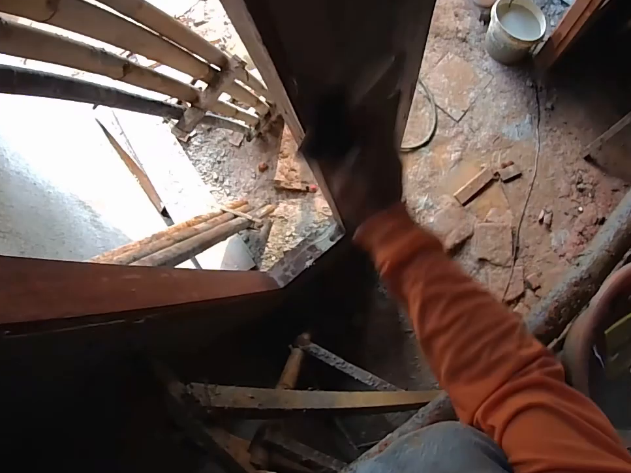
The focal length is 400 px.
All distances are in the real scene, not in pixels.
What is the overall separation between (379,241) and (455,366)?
14.2 cm

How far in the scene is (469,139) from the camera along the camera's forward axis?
2105 millimetres

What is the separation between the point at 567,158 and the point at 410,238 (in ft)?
7.299

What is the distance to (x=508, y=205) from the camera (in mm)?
2026

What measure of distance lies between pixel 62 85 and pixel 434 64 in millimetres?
2114

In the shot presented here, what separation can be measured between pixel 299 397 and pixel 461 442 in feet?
2.177

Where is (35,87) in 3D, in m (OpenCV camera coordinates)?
(-0.442, -0.235, 0.487)

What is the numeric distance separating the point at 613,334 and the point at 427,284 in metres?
0.280

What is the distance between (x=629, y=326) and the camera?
1.263ft

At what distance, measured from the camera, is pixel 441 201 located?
207.0cm

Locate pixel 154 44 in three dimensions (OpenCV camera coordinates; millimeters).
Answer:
(-334, -399, 717)

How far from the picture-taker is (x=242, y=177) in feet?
7.387

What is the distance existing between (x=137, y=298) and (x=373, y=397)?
2.316 ft

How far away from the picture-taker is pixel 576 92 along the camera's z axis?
2.067 metres

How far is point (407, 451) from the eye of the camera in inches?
9.77

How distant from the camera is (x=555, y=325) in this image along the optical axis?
20.11 inches

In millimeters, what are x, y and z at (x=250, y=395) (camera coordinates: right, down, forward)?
(-128, 315, 744)

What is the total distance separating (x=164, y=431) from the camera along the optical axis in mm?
646
